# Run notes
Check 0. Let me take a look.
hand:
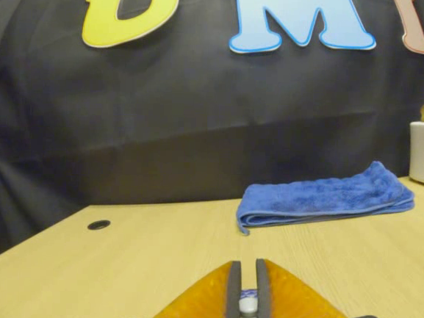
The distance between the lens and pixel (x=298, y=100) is 19 in.
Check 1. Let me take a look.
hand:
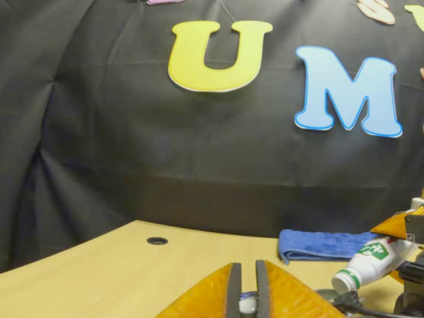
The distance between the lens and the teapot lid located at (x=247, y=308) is 3 in.
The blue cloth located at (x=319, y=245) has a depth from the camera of 20 in.
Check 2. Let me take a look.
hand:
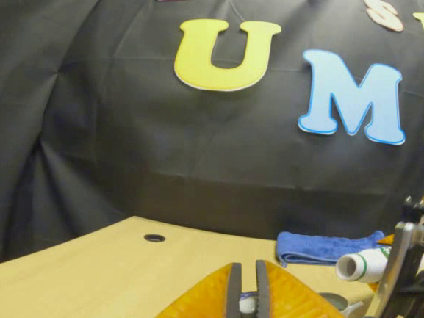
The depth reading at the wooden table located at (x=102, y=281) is 12 in.
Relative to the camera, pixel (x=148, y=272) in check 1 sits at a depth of 16 in.
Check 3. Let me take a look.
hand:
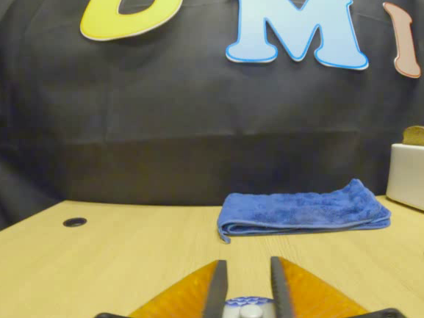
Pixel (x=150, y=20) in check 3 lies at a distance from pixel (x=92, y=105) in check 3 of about 11 in.
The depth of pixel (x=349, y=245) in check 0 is 10 in.
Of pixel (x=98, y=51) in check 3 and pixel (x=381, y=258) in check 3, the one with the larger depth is pixel (x=98, y=51) in check 3.
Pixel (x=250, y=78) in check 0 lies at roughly 20 in from the camera.
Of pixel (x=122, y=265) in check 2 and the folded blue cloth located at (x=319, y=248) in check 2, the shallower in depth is pixel (x=122, y=265) in check 2.
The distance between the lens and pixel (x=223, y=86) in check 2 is 27 in.
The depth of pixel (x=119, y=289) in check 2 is 12 in.
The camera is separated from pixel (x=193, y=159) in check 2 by 27 in.
